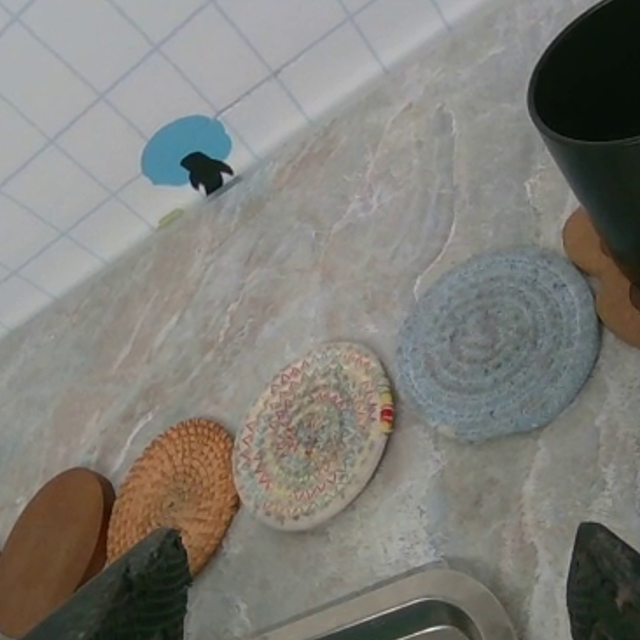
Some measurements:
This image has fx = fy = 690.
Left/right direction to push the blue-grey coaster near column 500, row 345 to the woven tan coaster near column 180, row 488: left.
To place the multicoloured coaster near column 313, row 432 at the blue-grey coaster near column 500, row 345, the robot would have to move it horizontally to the right in the image.
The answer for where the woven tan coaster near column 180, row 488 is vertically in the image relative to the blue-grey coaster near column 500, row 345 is down.
